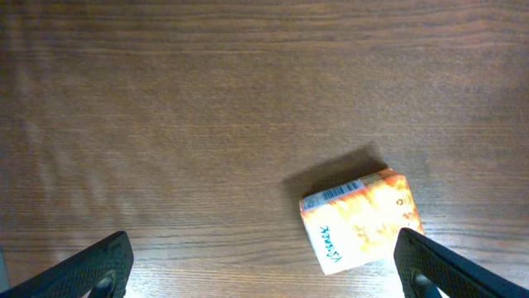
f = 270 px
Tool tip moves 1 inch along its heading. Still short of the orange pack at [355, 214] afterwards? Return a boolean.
True
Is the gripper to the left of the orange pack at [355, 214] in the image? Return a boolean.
True
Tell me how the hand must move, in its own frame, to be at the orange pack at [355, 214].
Right: 2.5 inches / down: 2.0 inches / forward: 3.0 inches
